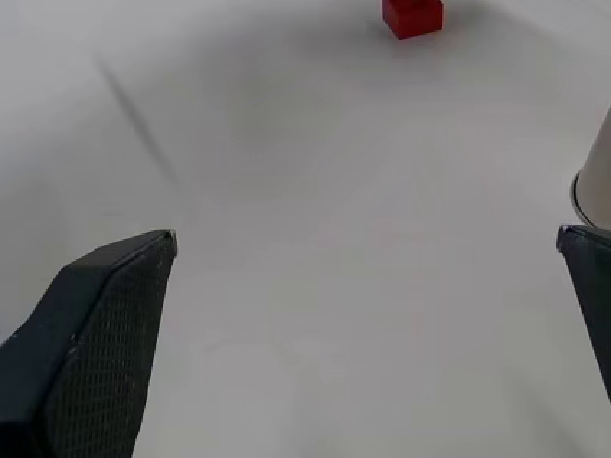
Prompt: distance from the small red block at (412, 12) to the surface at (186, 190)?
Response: approximately 18.2 cm

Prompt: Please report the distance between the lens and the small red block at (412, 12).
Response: approximately 35.2 cm

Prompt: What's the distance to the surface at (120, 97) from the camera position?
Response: approximately 36.0 cm

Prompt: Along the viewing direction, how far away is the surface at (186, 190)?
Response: approximately 30.1 cm

